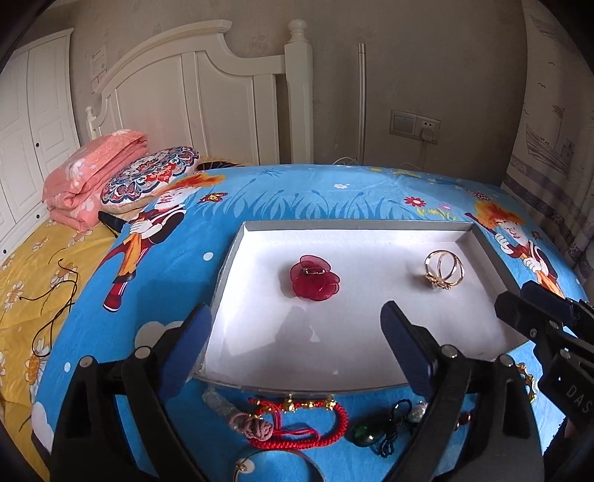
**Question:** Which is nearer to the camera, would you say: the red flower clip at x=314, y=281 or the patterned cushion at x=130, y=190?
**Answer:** red flower clip

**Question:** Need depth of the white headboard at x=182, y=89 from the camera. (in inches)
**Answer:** 27.6

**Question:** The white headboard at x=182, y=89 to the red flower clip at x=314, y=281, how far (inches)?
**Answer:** 38.4

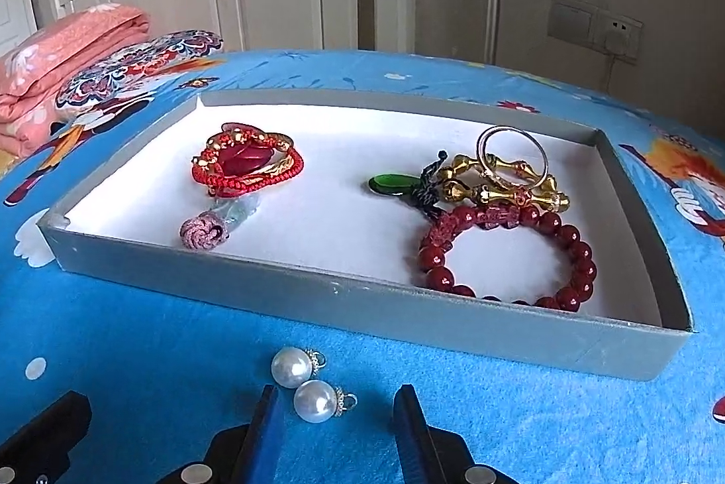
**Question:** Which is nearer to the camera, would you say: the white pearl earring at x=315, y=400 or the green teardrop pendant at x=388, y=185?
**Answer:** white pearl earring

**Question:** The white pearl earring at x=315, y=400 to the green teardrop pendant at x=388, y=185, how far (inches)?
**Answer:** 5.0

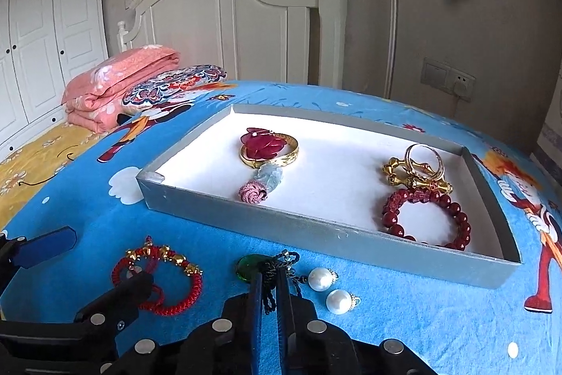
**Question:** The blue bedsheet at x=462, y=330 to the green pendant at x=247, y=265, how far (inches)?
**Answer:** 5.8

